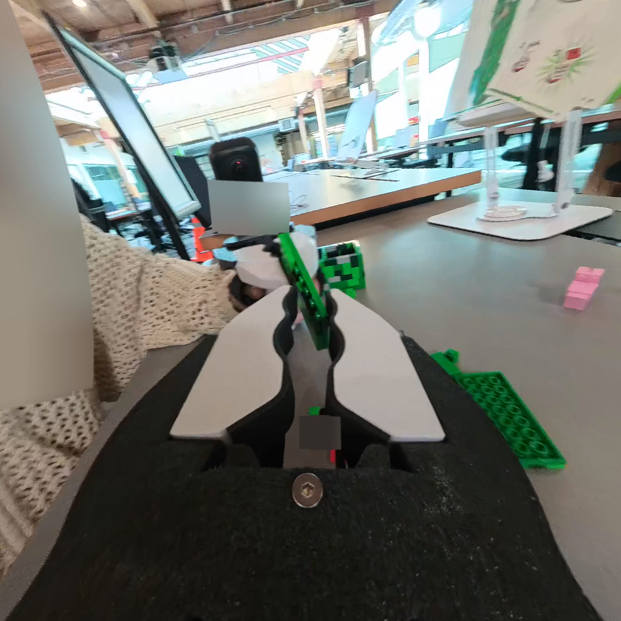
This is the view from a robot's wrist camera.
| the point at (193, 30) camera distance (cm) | 423.6 |
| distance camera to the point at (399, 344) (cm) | 9.0 |
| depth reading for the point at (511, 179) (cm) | 310.7 |
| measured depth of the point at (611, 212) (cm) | 38.1 |
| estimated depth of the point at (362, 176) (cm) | 110.1 |
